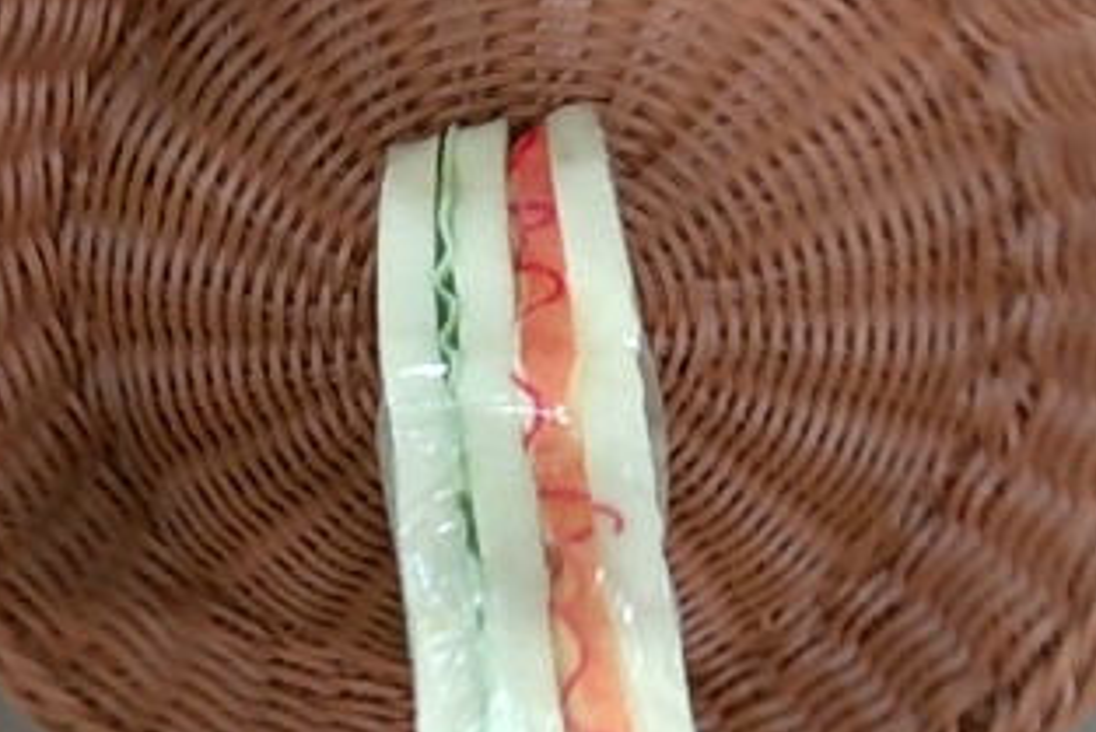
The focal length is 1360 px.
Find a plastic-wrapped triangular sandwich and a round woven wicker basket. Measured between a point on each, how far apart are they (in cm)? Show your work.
Plastic-wrapped triangular sandwich: pixel (533, 516), depth: about 25.1 cm
Round woven wicker basket: pixel (180, 408), depth: about 33.2 cm
Offset across the image: about 8.3 cm
Depth offset = 33.2 - 25.1 = 8.1 cm
Total distance = sqrt(offset across the image^2 + depth offset^2) = sqrt(8.3^2 + 8.1^2) = 11.6 cm
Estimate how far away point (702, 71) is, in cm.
28.7
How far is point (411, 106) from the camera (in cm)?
29.7
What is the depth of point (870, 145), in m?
0.294
